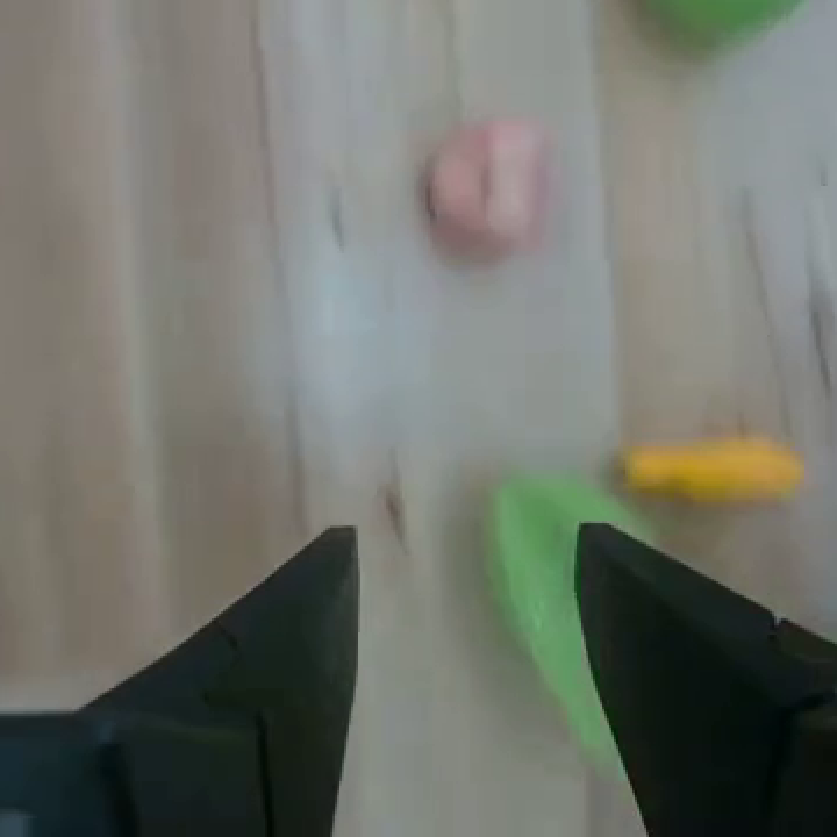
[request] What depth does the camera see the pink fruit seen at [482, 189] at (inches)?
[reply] Looks like 7.6 in.
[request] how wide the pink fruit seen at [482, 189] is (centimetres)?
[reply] roughly 3.2 cm
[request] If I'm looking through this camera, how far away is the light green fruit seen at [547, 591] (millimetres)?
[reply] Looks like 188 mm.
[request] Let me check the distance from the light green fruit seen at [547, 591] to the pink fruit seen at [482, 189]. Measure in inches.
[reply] Somewhere around 4.0 in.
